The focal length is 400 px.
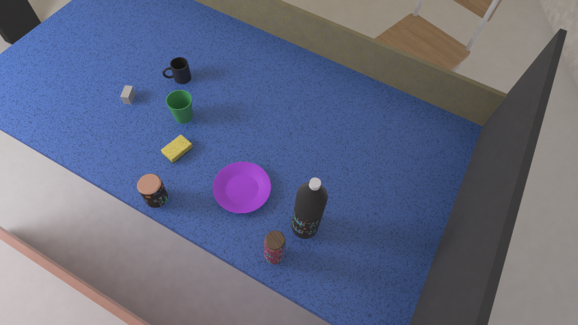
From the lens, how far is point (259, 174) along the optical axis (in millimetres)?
1372

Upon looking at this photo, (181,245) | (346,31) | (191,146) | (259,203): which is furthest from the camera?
(181,245)

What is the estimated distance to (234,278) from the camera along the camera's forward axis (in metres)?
2.005

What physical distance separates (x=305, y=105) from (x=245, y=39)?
432 millimetres

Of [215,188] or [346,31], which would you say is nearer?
[215,188]

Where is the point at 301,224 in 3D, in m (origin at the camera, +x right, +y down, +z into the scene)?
(0.037, 0.185, 1.184)

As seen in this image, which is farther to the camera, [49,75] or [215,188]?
[49,75]

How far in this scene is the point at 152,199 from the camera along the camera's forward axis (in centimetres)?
124.4

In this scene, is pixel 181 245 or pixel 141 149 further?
pixel 181 245

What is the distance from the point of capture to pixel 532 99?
1.075 meters

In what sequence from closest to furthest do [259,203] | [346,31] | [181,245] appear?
[259,203]
[346,31]
[181,245]

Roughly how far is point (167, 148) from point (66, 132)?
384 millimetres

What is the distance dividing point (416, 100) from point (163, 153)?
3.284 ft

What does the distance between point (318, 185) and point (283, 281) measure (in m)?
0.364

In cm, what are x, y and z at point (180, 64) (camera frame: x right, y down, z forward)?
(-42.9, -38.8, 156.7)

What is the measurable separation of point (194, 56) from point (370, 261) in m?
1.072

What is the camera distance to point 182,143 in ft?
4.595

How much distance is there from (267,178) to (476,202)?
65.1cm

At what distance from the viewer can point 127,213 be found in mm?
2147

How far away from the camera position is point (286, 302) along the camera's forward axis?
6.431 feet

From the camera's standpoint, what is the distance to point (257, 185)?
1.361 metres

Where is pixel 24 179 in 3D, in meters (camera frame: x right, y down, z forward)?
(-1.476, 0.097, 2.213)

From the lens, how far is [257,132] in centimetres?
147.8
